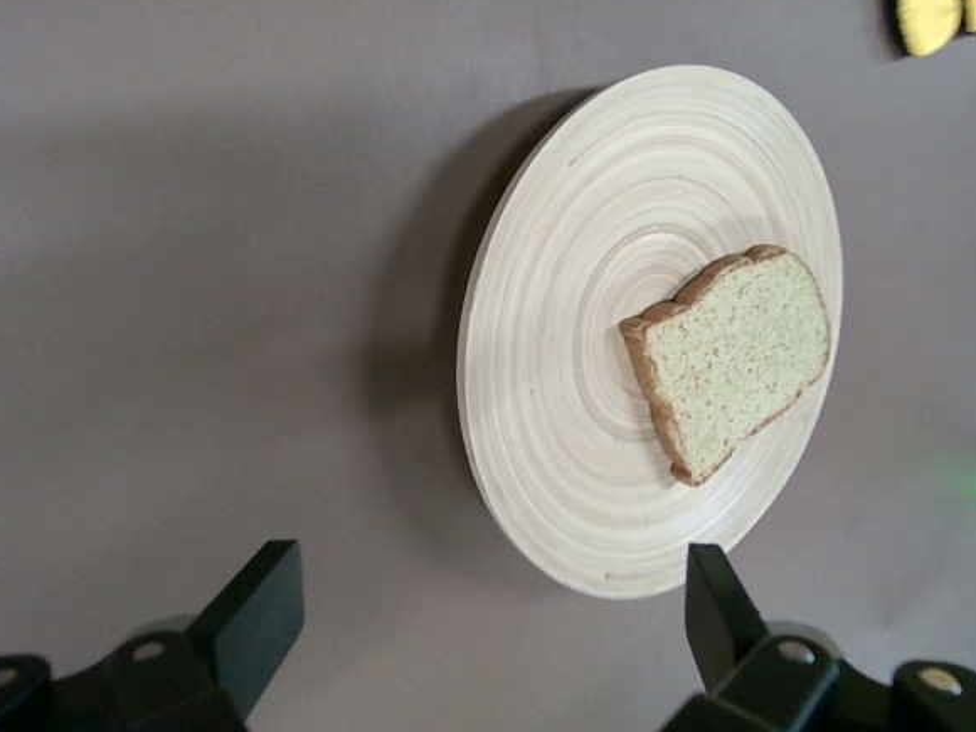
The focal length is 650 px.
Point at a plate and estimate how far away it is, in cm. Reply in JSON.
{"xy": [682, 167], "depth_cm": 37.5}
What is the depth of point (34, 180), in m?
0.223
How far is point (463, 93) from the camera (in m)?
0.312
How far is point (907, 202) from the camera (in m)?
0.575
